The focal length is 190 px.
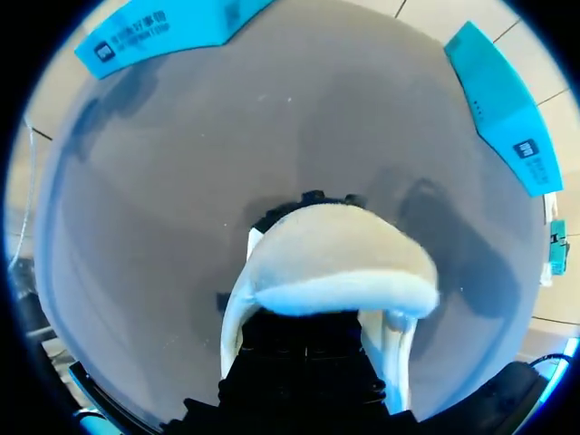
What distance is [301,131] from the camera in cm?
15.4

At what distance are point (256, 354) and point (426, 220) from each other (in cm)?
18.4

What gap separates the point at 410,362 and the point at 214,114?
0.342m

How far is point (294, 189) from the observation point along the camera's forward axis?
0.150 m

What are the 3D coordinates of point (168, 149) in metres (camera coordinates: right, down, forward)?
(-0.129, -0.070, 0.140)

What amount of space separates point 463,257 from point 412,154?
0.457 feet

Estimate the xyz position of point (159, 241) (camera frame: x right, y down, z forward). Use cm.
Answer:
(-12.9, 1.6, 13.5)

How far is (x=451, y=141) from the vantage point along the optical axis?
177mm

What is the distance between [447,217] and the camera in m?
0.167

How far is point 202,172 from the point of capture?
143mm

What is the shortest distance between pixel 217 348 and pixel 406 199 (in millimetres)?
224

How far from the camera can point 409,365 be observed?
152 mm

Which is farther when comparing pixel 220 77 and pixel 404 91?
pixel 404 91

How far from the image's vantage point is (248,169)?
0.148 meters

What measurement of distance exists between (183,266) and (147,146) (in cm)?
13.2

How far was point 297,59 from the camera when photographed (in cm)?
16.0

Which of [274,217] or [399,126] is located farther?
[399,126]

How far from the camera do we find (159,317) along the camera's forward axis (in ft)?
0.423

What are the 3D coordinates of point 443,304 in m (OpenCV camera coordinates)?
(0.162, 0.093, 0.161)

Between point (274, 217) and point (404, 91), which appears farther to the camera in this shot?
point (404, 91)

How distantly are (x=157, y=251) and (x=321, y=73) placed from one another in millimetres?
244
